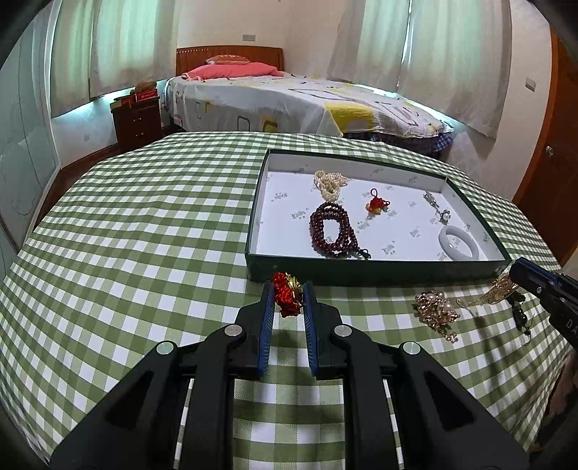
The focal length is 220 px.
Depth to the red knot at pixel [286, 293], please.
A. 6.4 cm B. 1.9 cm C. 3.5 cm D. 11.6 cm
D
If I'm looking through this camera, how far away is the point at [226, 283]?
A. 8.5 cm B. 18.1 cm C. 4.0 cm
B
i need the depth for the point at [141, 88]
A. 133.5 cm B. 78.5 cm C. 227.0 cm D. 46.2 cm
A
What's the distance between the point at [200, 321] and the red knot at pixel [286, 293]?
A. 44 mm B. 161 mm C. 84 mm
C
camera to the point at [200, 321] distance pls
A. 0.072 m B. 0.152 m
B
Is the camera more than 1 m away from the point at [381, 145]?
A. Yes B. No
B
